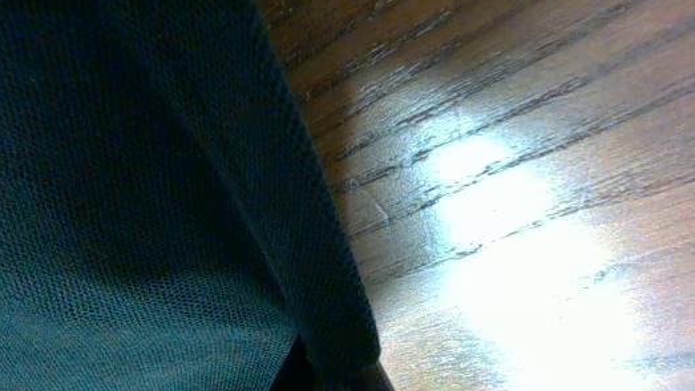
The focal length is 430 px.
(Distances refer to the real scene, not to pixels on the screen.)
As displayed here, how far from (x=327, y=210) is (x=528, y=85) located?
0.035m

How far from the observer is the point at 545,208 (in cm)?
7.2

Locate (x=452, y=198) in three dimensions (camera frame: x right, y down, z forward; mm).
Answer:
(17, 1, 71)

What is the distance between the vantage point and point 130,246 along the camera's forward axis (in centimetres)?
7.9

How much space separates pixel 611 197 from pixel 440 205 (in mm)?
27

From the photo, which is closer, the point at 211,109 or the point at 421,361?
the point at 211,109

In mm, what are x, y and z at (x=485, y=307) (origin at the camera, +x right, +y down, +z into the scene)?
(28, 23, 88)

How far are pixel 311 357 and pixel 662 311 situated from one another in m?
0.071

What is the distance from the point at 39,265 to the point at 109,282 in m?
0.013

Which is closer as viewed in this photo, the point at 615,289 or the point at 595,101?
the point at 595,101

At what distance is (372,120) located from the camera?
63 millimetres

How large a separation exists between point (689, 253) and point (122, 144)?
0.099 meters

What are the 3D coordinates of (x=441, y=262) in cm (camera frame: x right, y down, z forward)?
(1.7, 1.2, 8.0)

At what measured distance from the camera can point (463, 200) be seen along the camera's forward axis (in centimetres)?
7.1

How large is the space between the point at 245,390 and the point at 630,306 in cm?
8.8

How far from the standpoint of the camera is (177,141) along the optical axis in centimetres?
6.7

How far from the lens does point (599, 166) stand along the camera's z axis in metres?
0.067

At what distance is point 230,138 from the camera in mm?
65

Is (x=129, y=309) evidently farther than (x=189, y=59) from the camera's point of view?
Yes

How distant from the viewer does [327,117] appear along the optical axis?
0.062m

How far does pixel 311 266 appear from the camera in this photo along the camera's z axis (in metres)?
0.077
